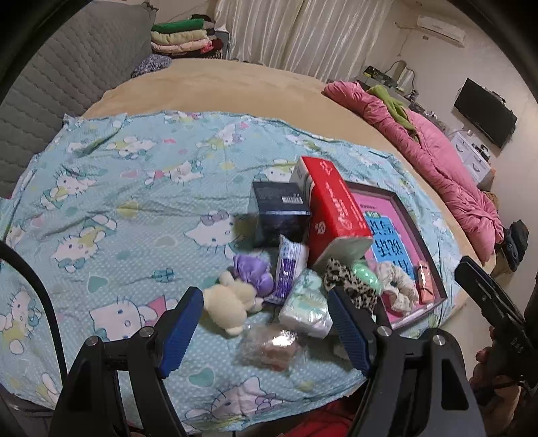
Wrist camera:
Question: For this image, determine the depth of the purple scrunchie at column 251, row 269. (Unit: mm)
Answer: 241

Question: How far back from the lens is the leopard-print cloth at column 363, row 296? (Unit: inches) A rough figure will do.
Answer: 8

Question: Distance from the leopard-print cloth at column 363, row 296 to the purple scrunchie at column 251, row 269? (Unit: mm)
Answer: 135

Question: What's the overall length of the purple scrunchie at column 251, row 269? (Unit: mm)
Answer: 61

